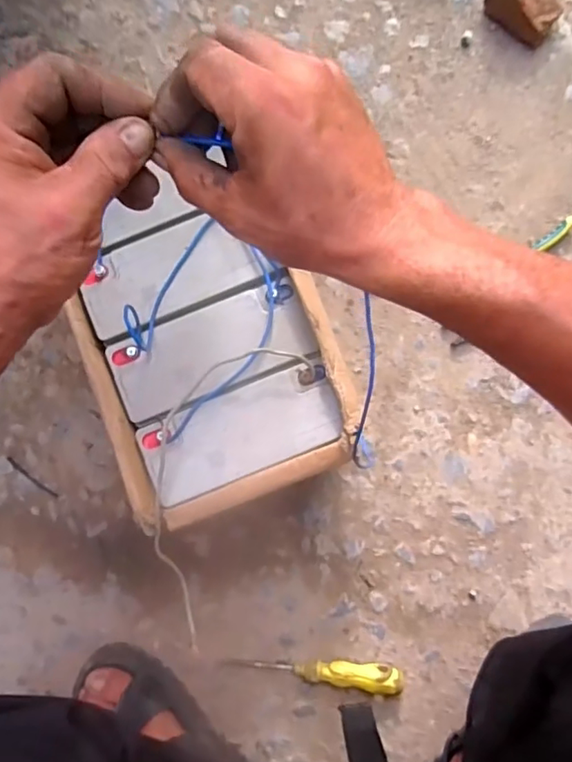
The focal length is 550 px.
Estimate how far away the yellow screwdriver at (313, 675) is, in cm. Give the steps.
Edge pixels: (222, 663), (403, 681)
True size parallel to the image plane ≈ 20.5 cm
Apparent size = sqrt((403 - 222)^2 + (681 - 663)^2) = 182 px
Distance = focal length * true size / apparent size = 550 * 20.5 / 182 = 62.0 cm
